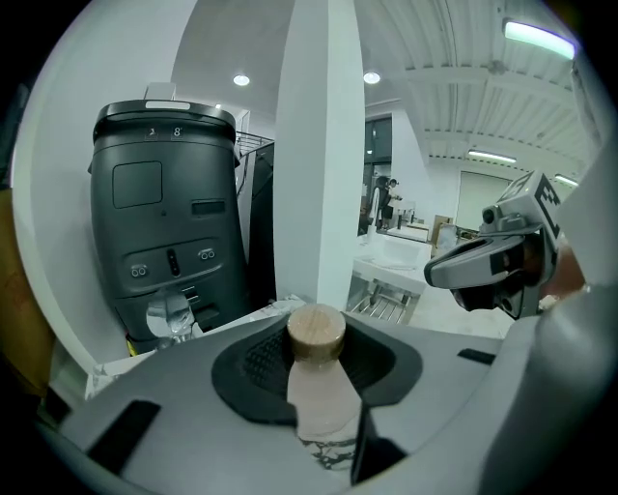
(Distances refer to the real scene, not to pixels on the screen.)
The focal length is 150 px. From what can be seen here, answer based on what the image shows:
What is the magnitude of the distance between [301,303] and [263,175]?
0.69m

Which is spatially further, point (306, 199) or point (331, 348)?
point (306, 199)

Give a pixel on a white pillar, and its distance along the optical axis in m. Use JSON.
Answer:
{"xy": [319, 145], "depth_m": 0.329}

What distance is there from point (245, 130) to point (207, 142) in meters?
5.25

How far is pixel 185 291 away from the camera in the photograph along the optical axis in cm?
40.7

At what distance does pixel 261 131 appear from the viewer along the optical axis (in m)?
4.25

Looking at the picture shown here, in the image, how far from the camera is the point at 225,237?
511mm

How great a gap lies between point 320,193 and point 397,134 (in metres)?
5.69

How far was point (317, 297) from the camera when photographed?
0.43 m

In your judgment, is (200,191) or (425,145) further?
(425,145)

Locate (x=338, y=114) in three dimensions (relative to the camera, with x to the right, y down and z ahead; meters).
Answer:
(0.075, -0.349, 0.314)

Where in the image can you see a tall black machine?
[163, 222]

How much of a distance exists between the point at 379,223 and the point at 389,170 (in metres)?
3.61

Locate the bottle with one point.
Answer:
[319,388]

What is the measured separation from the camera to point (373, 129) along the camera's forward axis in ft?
14.71

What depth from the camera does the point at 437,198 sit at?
341.3 cm

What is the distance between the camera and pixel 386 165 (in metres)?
4.50

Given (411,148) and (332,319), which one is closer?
(332,319)

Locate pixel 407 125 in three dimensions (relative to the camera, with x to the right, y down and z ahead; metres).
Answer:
(3.140, -3.849, 3.421)

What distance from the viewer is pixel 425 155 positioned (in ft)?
10.26
